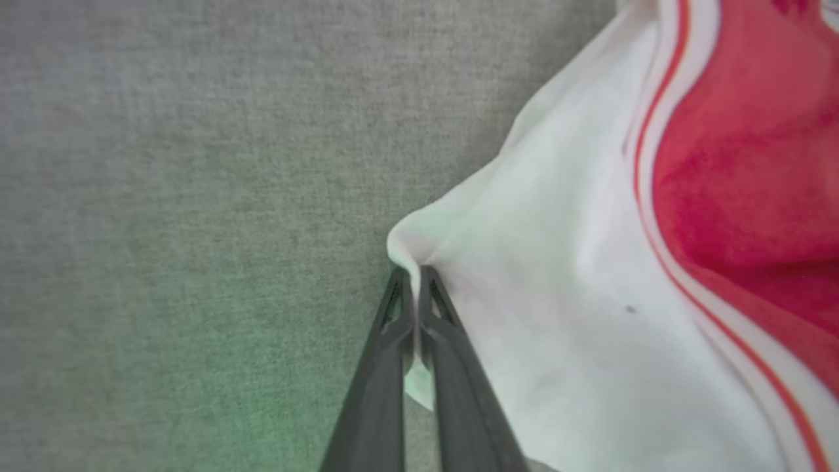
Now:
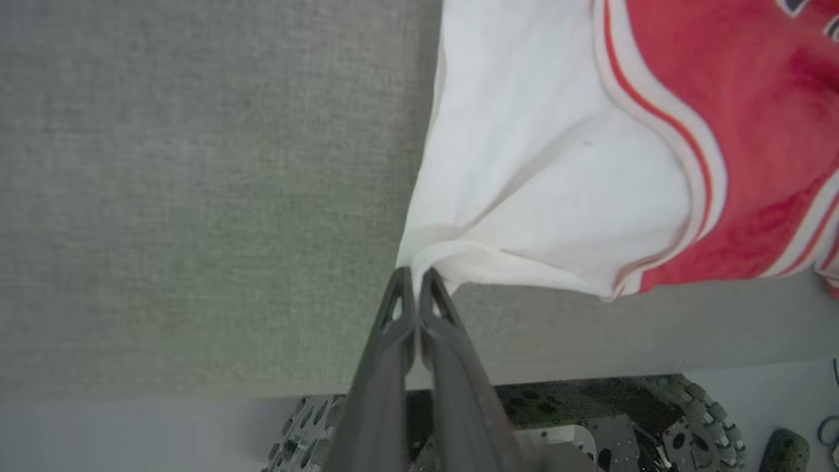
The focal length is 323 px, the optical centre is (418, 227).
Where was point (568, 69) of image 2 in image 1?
out of view
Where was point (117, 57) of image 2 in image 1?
out of view
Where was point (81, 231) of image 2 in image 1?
out of view
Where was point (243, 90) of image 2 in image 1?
out of view
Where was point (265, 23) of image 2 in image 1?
out of view
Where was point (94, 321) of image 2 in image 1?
out of view
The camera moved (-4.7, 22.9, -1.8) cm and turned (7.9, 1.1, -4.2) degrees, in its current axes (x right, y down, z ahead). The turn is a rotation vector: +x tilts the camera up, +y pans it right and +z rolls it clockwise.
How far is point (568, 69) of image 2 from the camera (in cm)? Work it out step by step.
Match in image 1: out of view, so can't triangulate
Estimated depth ≈ 12.0 cm
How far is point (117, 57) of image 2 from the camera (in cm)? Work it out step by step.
Match in image 1: out of view, so can't triangulate
Estimated depth ≈ 10.5 cm
